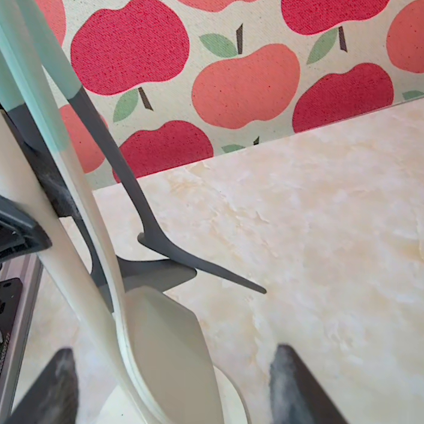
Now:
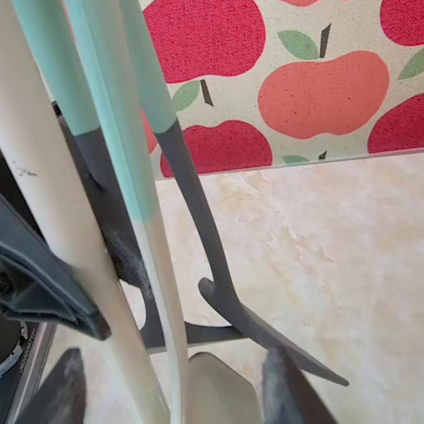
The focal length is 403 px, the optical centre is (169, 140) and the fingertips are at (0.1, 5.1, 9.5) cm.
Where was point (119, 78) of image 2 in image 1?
[24, 50]
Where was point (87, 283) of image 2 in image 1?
[29, 210]
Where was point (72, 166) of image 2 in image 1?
[8, 130]
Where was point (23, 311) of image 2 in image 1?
out of view
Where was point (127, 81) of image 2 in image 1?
[30, 51]
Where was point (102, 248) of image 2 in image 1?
[41, 192]
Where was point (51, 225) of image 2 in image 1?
out of view
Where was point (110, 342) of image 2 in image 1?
[52, 253]
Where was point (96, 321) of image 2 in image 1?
[38, 233]
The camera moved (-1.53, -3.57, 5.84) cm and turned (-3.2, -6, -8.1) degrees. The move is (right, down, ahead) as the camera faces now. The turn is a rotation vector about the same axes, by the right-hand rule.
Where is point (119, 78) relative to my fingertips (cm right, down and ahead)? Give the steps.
In image 1: (24, 50)
Lens distortion: small
Corrected for the turn = (24, 50) rotated by (3.2, 6, 8.1) degrees = (83, 13)
Disparity in y = 13 - 78 = -65 px
Pixels from centre = 13 - 140 = -127 px
Depth = (focal length * move down - pixels from centre * move ahead) / disparity = (403 * (-3.57) - (-127) * 5.84) / (-65) = (-1438.71 - (-741.68)) / (-65) = -697.03 / (-65) = 10.7 cm
Right of the camera = (x - centre x) * depth / focal length = (119 - 169) * 10.7 / 403 = -1.3 cm
Down from the camera = (y - centre y) * depth / focal length = (78 - 140) * 10.7 / 403 = -1.6 cm
From the fingertips = (right, down, depth) - fingertips = (-1.3, -1.6, 10.7) - (0.1, 5.1, 9.5) = (-1.4, -6.7, 1.2) cm
Between the fingers? no
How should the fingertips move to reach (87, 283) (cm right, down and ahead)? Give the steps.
In image 1: (29, 210)
Lens distortion: small
Corrected for the turn = (29, 210) rotated by (3.2, 6, 8.1) degrees = (69, 169)
Disparity in y = 169 - 283 = -114 px
Pixels from centre = 169 - 140 = 29 px
Depth = (focal length * move down - pixels from centre * move ahead) / disparity = (403 * (-3.57) - 29 * 5.84) / (-114) = (-1438.71 - 169.36) / (-114) = -1608.07 / (-114) = 14.1 cm
Right of the camera: about -2.9 cm
Down from the camera: about 4.7 cm
From the fingertips = (right, down, depth) - fingertips = (-2.9, 4.7, 14.1) - (0.1, 5.1, 9.5) = (-3.0, -0.4, 4.6) cm
Between the fingers? no
